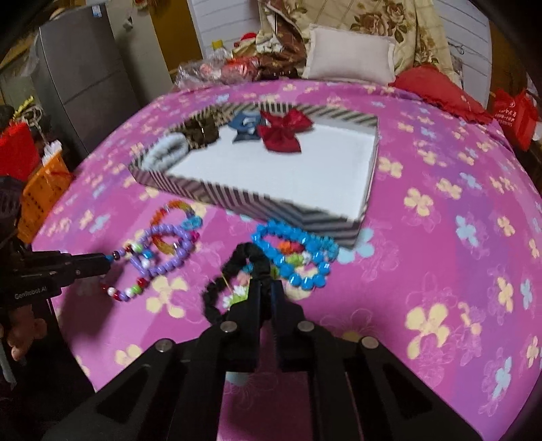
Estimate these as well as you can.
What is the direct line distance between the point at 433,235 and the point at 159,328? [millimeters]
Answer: Approximately 264 millimeters
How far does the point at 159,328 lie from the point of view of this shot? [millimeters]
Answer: Approximately 144 millimeters
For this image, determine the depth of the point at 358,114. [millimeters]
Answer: Approximately 252 millimeters
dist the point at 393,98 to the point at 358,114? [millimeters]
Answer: Approximately 319 millimeters
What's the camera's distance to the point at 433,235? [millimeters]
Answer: Approximately 150 millimeters
